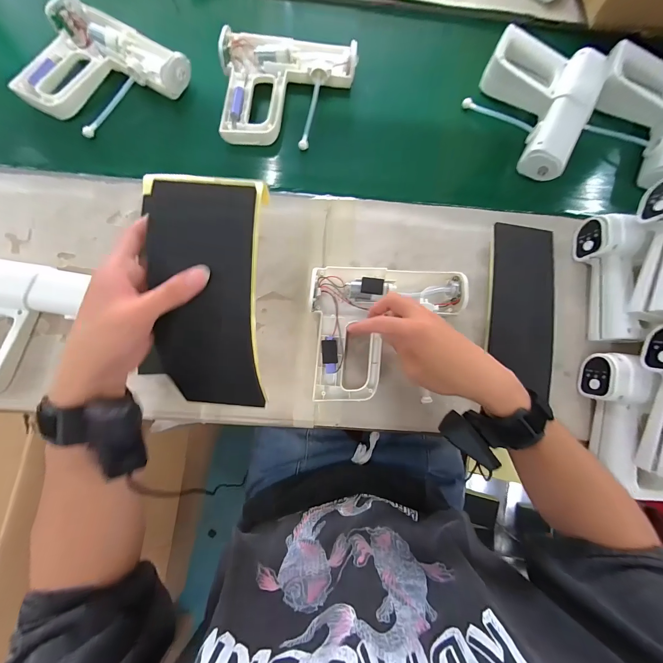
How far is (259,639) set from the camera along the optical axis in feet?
0.788

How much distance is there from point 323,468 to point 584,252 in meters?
0.530

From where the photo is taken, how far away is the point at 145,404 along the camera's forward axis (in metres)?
0.414

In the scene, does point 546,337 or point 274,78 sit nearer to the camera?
point 546,337

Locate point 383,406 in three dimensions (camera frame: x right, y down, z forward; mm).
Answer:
(73, 106, 432)

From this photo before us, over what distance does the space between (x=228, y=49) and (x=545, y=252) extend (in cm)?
58.2

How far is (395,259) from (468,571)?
1.254 ft

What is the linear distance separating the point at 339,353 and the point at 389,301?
110 mm

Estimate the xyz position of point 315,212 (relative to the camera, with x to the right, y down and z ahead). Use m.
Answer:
(-0.024, -0.179, 0.462)

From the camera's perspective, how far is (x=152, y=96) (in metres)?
0.510

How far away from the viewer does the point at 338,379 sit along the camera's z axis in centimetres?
40.7

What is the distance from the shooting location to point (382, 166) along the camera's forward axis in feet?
2.063

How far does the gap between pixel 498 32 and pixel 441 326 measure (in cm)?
54.4

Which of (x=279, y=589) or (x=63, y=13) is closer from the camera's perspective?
(x=279, y=589)

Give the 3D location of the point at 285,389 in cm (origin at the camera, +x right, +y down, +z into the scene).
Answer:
(-6.5, 8.1, 42.9)

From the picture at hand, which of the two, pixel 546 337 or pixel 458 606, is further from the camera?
pixel 546 337

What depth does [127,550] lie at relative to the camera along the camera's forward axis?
0.961 ft

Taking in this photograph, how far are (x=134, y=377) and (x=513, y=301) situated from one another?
548 millimetres

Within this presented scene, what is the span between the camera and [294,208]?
1.497 feet

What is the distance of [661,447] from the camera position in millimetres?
362

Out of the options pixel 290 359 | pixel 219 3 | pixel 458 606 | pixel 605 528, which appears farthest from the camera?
pixel 219 3

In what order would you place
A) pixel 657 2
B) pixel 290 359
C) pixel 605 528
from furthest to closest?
1. pixel 657 2
2. pixel 290 359
3. pixel 605 528

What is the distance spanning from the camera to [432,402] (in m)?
0.420
